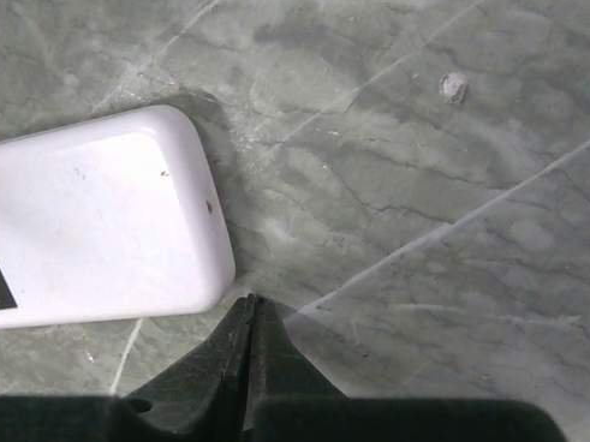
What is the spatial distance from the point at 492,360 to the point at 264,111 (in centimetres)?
9.0

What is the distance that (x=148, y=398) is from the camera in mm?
75

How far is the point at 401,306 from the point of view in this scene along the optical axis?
5.59 inches

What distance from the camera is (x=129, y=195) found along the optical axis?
0.412 feet

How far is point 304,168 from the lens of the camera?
133 millimetres

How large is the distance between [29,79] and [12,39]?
0.035 ft

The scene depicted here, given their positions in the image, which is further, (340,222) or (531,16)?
(340,222)

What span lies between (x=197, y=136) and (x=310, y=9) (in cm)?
4.0

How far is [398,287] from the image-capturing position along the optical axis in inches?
5.51

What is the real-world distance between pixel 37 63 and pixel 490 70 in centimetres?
11.3

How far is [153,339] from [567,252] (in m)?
0.121

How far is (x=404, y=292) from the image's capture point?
14.0 cm

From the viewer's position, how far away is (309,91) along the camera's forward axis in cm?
12.6

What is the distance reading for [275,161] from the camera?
5.27 inches

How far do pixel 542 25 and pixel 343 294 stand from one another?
79 mm

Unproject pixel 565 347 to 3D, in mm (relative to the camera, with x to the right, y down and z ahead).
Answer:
(70, 33, 136)

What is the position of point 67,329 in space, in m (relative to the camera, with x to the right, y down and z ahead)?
(-0.077, 0.037, 0.171)

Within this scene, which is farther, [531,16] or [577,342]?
[577,342]

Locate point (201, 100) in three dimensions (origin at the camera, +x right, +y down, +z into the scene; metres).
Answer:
(-0.024, -0.030, 0.132)

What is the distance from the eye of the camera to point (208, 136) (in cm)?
13.5

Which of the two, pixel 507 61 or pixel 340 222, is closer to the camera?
pixel 507 61
